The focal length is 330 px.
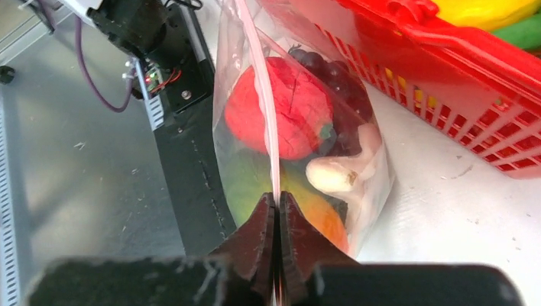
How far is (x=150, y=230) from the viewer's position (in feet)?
1.63

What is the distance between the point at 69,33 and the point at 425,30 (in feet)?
2.45

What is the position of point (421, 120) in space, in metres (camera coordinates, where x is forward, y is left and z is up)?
(0.385, -0.179, 0.038)

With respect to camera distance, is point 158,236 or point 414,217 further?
point 158,236

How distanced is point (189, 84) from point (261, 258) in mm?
486

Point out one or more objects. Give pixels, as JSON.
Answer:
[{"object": "pink zipper", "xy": [260, 81]}, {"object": "food", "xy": [293, 115]}]

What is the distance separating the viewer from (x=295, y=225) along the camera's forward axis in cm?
10.2

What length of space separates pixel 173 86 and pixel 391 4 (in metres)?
0.43

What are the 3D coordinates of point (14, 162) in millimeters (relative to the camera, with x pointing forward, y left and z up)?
(656, 500, -20)

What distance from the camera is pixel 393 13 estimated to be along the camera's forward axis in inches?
6.94

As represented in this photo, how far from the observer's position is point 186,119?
1.697 feet

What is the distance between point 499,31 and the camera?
0.871 feet

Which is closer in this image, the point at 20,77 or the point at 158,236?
the point at 158,236

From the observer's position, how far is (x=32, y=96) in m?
0.69

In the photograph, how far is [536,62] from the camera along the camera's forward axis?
0.14 meters

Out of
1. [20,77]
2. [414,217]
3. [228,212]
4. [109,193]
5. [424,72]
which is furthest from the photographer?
[20,77]

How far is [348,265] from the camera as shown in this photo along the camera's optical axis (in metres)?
0.03

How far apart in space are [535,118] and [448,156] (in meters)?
0.18
